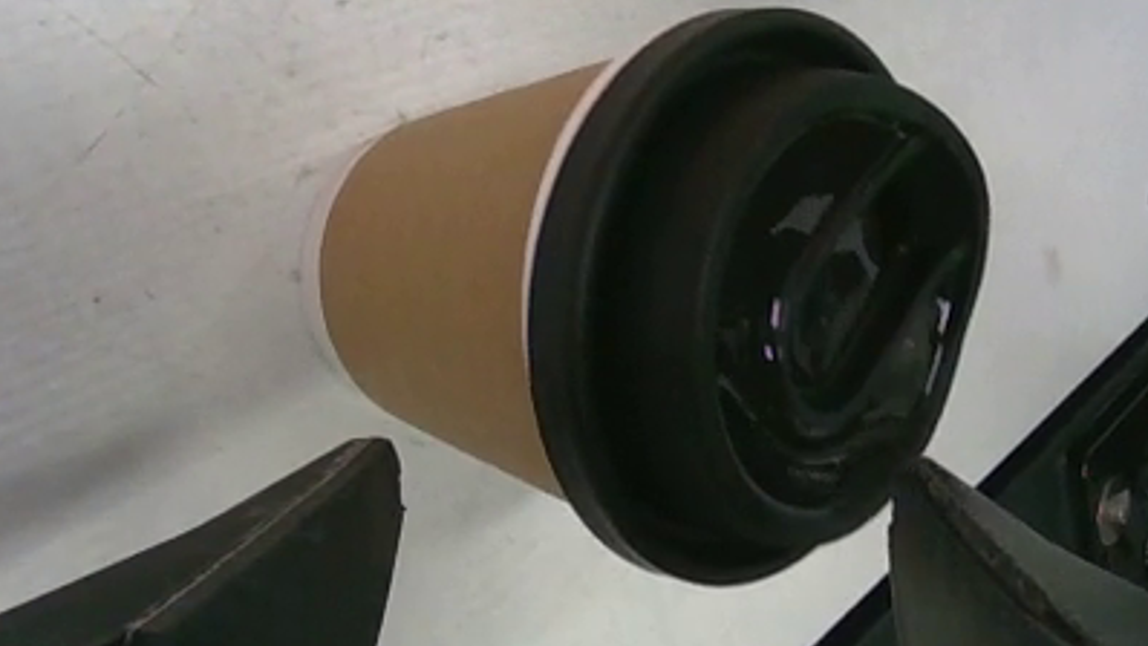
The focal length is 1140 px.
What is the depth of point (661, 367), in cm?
14.5
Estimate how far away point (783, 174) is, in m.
0.154
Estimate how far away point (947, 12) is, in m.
0.373
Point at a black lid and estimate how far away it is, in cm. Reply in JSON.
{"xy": [762, 237], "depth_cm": 15.3}
